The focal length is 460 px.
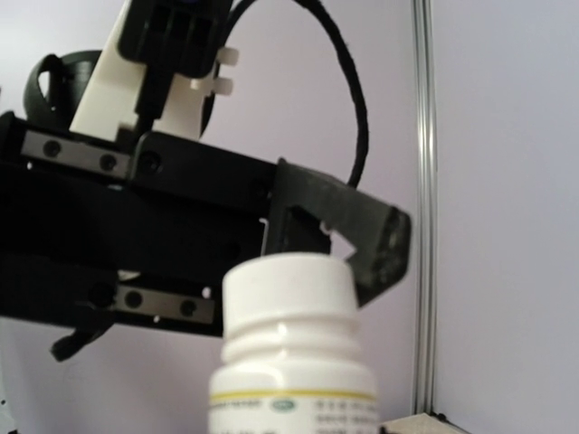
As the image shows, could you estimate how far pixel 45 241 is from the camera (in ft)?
0.439

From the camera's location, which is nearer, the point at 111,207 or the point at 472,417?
the point at 111,207

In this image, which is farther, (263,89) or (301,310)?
(263,89)

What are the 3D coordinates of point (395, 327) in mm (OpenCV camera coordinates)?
(230, 229, 929)

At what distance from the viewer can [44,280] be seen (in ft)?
0.415

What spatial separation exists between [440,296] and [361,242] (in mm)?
890

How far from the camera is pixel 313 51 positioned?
86.4cm

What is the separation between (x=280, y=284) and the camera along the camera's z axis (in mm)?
86

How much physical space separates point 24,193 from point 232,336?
0.091 meters

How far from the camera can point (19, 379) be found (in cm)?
66.0

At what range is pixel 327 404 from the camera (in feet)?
0.241

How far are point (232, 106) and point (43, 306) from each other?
0.710 m

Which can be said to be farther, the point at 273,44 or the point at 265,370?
the point at 273,44

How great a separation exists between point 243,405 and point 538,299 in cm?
75.0

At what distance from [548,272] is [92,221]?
0.723 meters

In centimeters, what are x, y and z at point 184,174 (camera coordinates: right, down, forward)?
(-3.3, -1.4, 15.0)

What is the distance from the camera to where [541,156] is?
0.686 m

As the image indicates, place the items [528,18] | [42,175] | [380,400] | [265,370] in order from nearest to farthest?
[265,370]
[42,175]
[528,18]
[380,400]

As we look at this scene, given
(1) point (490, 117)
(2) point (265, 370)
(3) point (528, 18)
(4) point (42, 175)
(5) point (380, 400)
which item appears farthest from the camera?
(5) point (380, 400)

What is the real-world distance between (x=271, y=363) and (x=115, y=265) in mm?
85

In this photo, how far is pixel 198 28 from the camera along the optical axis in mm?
152

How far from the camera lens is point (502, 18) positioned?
29.53 inches

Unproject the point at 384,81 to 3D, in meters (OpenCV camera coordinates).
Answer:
(0.207, -0.281, 0.926)
